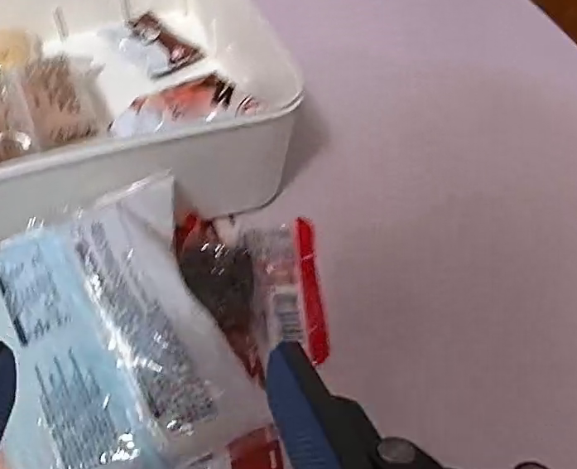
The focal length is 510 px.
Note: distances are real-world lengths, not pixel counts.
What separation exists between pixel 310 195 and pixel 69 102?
0.536 feet

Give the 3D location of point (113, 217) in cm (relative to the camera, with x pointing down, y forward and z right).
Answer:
(-0.7, 21.6, -7.8)

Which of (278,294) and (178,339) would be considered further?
(278,294)

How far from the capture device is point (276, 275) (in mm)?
281

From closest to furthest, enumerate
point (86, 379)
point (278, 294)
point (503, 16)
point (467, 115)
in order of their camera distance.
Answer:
point (86, 379), point (278, 294), point (467, 115), point (503, 16)

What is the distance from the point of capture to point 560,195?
0.339m

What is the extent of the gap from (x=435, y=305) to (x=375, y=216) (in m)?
0.066

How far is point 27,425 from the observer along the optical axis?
195 mm

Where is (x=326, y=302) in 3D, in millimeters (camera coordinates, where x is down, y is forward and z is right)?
(37, 276, 22)

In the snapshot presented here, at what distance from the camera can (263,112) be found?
0.231 metres

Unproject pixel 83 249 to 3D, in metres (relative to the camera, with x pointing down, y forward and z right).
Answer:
(0.007, 0.212, -0.091)

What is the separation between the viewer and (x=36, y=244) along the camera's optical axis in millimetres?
215

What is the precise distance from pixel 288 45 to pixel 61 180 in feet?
0.827

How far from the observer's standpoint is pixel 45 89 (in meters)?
0.292

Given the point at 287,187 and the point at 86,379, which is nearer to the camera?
the point at 86,379

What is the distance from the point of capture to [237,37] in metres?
0.313

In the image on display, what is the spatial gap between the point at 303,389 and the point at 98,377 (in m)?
0.137

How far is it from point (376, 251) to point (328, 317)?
0.053m

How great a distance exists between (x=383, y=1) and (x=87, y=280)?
1.309 feet

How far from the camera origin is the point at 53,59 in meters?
0.309

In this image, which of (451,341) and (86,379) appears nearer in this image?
(86,379)

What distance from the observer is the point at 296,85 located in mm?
239

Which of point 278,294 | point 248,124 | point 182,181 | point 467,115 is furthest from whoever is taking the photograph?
point 467,115
